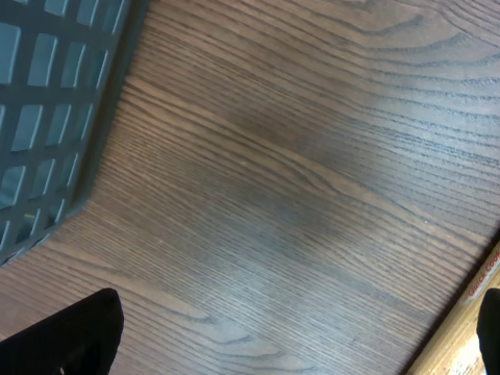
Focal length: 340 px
Q: what sideways move puts the gripper in line with the grey basket seen at [47, 48]? In centimeters, please. A rough figure will do.
A: 12 cm to the left
Q: Along the approach direction, how far must the gripper still advance to reach the grey basket seen at [47, 48]? In centimeters, please. A rough figure will do.
A: around 11 cm
